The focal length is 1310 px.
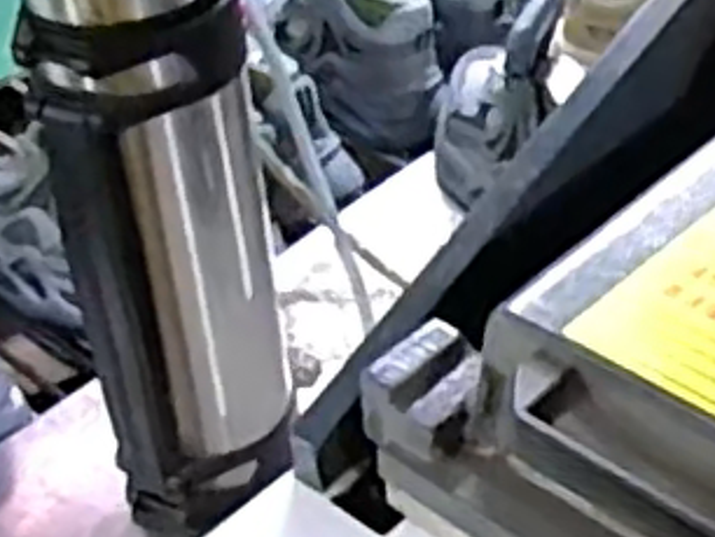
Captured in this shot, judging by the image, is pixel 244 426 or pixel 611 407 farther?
pixel 244 426

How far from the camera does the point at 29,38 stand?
0.65 meters

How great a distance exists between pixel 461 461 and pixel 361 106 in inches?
26.41

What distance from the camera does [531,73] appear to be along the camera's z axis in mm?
982

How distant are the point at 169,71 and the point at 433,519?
261mm

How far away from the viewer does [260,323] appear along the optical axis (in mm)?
809

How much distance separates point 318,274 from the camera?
1012mm

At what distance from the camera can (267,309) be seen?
0.81 metres

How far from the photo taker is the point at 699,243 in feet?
1.86

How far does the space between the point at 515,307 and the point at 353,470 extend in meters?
0.15

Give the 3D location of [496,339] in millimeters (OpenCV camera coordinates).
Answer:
(59, 30, 559)

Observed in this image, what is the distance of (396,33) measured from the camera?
118.9cm

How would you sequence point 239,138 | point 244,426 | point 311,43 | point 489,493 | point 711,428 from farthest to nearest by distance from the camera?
point 311,43 → point 244,426 → point 239,138 → point 489,493 → point 711,428

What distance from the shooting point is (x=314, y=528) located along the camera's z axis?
2.103ft

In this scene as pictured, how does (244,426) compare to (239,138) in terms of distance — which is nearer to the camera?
(239,138)

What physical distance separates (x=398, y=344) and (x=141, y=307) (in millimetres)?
180

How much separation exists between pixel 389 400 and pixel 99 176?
19.5 cm

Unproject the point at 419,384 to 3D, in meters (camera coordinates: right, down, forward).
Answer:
(0.029, 0.055, 0.619)

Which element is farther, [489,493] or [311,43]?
[311,43]

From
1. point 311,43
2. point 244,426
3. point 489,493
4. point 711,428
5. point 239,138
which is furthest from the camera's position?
point 311,43

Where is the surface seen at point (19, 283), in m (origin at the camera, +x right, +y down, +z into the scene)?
(-0.266, 0.012, 1.032)

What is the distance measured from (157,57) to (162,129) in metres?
0.05

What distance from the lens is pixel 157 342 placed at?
0.77 m
